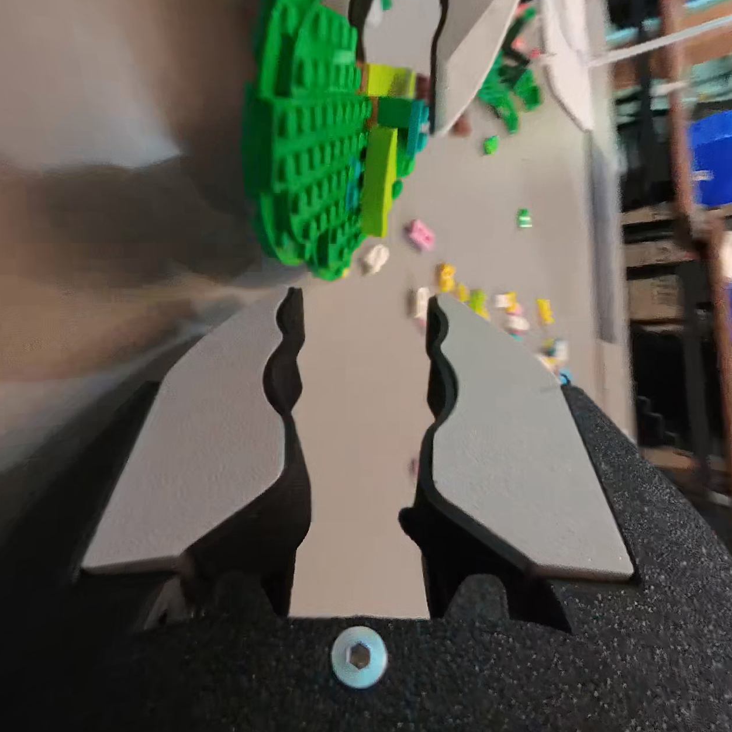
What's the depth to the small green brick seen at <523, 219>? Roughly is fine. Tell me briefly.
The range from the camera to the small green brick seen at <523, 219> is 34 centimetres.

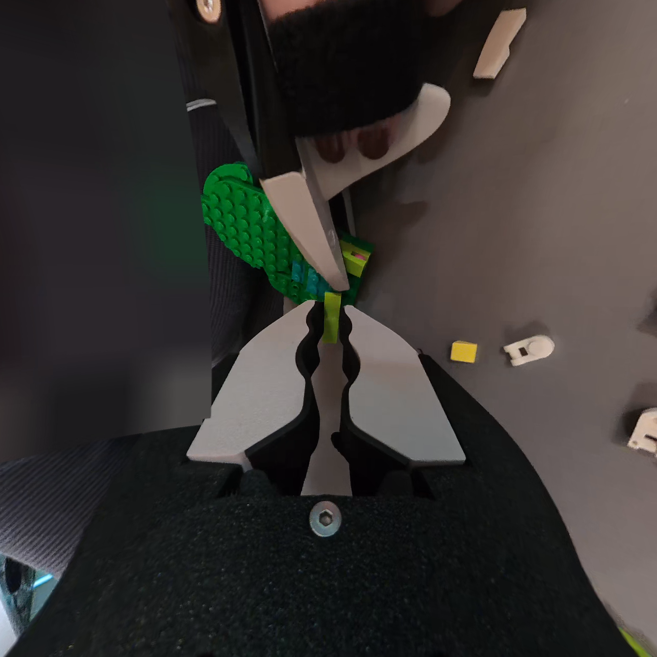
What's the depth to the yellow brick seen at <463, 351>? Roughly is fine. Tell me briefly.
The range from the camera to the yellow brick seen at <463, 351> is 12 centimetres.

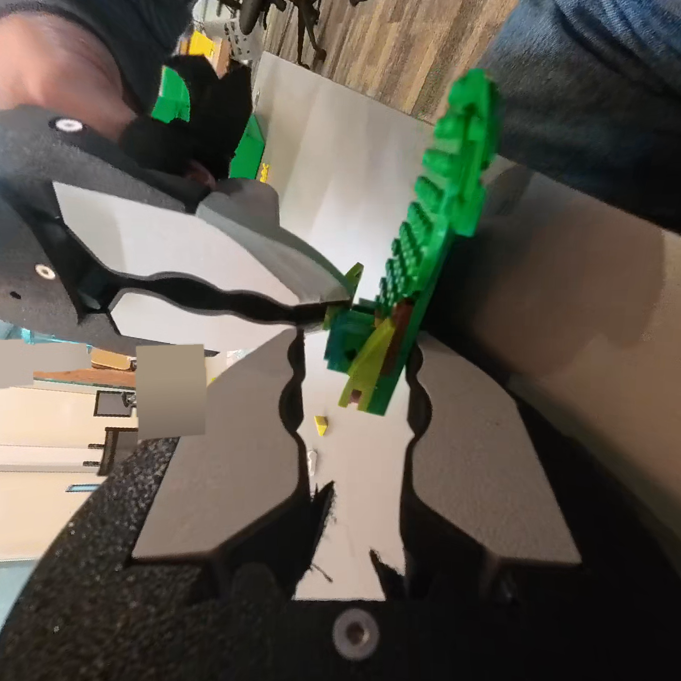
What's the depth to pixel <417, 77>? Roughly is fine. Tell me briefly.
The range from the camera to pixel <417, 77> is 161 centimetres.

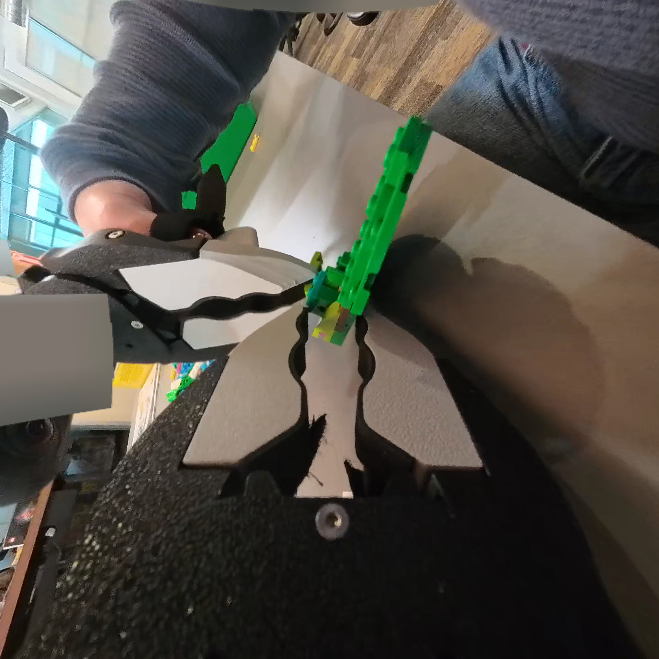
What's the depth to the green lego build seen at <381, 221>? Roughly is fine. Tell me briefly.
The range from the camera to the green lego build seen at <381, 221> is 10 centimetres.

